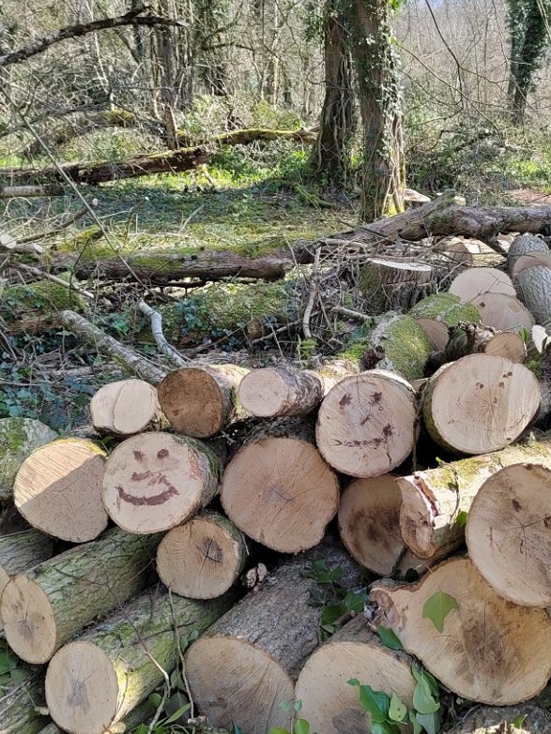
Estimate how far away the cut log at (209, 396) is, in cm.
220.3
